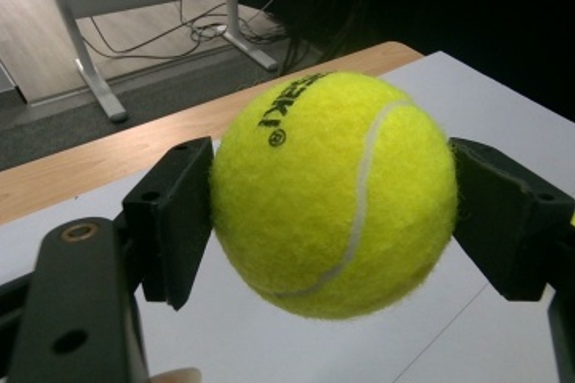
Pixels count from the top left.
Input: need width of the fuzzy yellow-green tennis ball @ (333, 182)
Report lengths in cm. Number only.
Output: 6.7
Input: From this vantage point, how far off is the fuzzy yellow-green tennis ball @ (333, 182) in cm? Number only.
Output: 7.8
